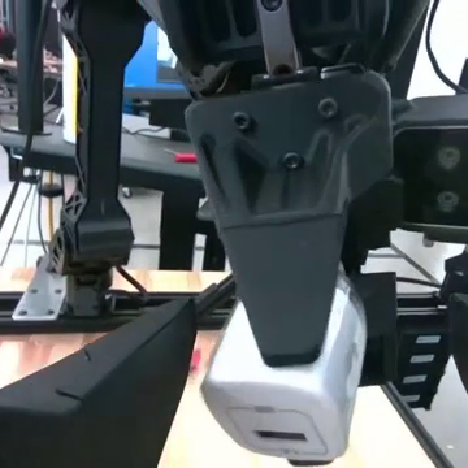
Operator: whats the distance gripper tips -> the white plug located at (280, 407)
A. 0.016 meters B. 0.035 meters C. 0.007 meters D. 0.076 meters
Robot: B
